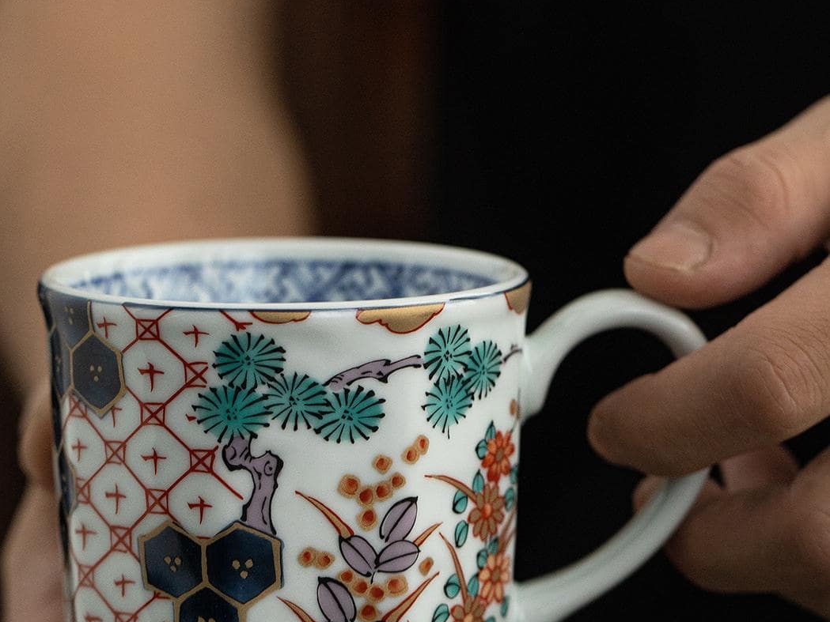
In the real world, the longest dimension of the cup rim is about 3 in.
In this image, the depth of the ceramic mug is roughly 12 in.
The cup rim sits 14 in from the camera.
